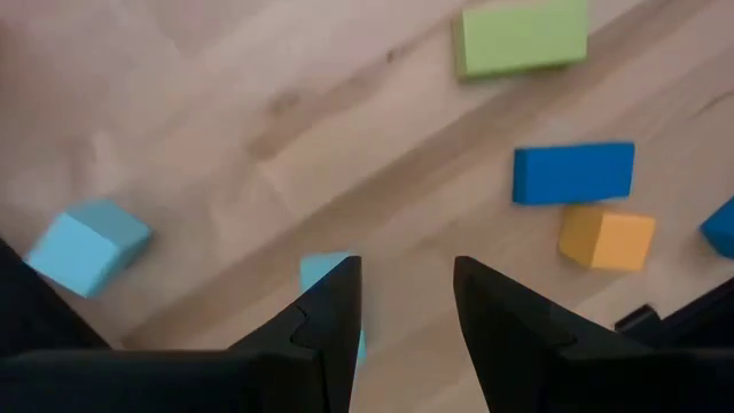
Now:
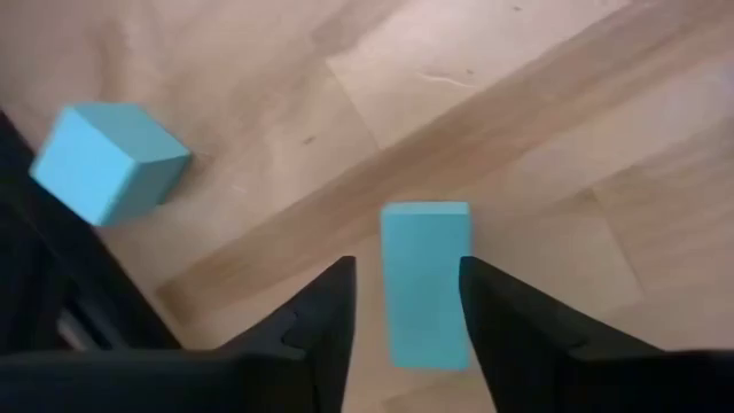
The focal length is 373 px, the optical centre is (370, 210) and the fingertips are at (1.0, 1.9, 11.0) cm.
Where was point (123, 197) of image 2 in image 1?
[107, 273]
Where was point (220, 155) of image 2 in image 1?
[176, 231]
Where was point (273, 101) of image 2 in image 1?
[217, 192]
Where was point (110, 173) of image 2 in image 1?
[97, 257]
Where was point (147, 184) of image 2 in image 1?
[122, 259]
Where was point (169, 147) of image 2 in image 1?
[138, 229]
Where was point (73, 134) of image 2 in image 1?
[67, 231]
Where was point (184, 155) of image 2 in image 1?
[148, 234]
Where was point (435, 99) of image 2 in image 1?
[333, 185]
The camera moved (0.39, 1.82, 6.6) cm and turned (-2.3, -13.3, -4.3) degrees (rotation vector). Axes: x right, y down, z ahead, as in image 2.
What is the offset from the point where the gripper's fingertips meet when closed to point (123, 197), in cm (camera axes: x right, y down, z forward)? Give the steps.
In image 1: (107, 273)
Lens distortion: small
Corrected for the turn = (107, 273) rotated by (2.3, 13.3, 4.3) degrees = (218, 237)
Shift in x = 218 - 123 = 95 px
Pixels from centre = 218 - 370 = -152 px
Depth = (focal length * move right - pixels from centre * move ahead) / shift = (373 * 0.39 - (-152) * 6.6) / 95 = (145.47 - (-1003.2)) / 95 = 1148.67 / 95 = 12.1 cm
Right of the camera = (x - centre x) * depth / focal length = (123 - 370) * 12.1 / 373 = -8.0 cm
Down from the camera = (y - centre y) * depth / focal length = (197 - 210) * 12.1 / 373 = -0.4 cm
Offset = (right, down, depth) - fingertips = (-8.0, -0.4, 12.1) - (1.0, 1.9, 11.0) = (-9.0, -2.3, 1.1) cm
If I closed now, would that point be between the fingertips? no
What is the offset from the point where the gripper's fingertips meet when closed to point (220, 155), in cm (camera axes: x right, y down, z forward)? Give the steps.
In image 1: (176, 231)
Lens distortion: small
Corrected for the turn = (176, 231) rotated by (2.3, 13.3, 4.3) degrees = (275, 205)
Shift in x = 275 - 220 = 55 px
Pixels from centre = 275 - 370 = -95 px
Depth = (focal length * move right - pixels from centre * move ahead) / shift = (373 * 0.39 - (-95) * 6.6) / 55 = (145.47 - (-627)) / 55 = 772.47 / 55 = 14.0 cm
Right of the camera = (x - centre x) * depth / focal length = (220 - 370) * 14.0 / 373 = -5.6 cm
Down from the camera = (y - centre y) * depth / focal length = (155 - 210) * 14.0 / 373 = -2.1 cm
Offset = (right, down, depth) - fingertips = (-5.6, -2.1, 14.0) - (1.0, 1.9, 11.0) = (-6.6, -4.0, 3.0) cm
If I closed now, would that point be between the fingertips? no
